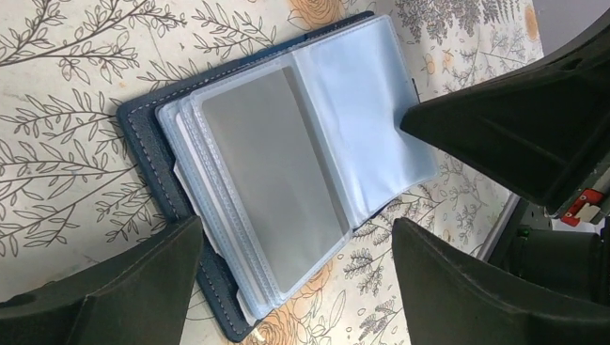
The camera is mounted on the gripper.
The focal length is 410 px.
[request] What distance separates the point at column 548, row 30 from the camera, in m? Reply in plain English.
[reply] From where the picture was taken, the point at column 548, row 30 is about 0.526m away.
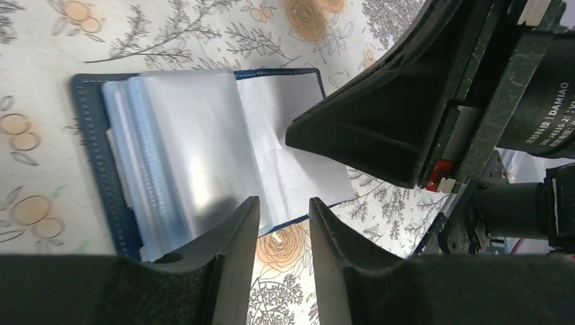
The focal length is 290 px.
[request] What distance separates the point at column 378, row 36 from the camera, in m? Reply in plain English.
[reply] From where the picture was taken, the point at column 378, row 36 is about 0.284m away.
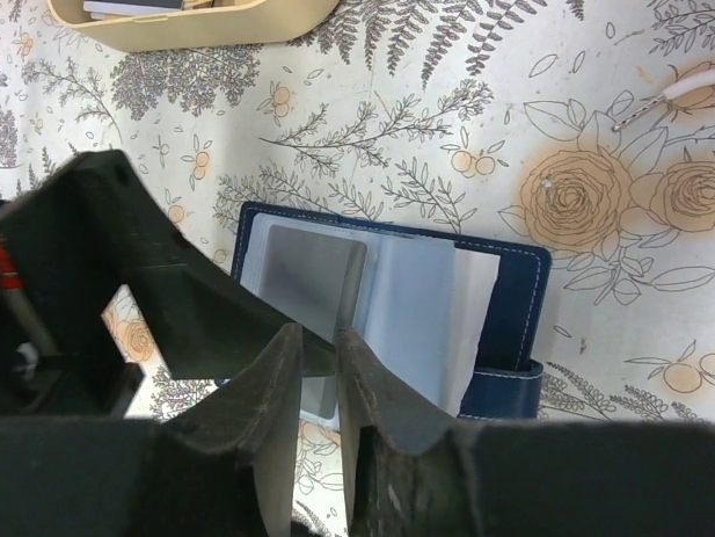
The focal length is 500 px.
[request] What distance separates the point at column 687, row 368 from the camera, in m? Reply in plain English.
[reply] From where the picture was taken, the point at column 687, row 368 is about 0.190m away.
